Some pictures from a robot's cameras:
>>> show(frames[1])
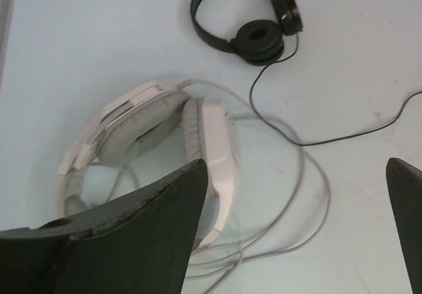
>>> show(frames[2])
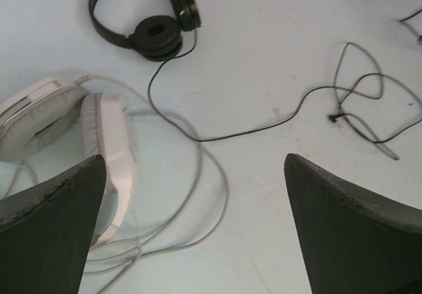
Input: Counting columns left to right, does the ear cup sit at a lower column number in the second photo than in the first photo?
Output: yes
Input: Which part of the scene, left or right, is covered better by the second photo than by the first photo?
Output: right
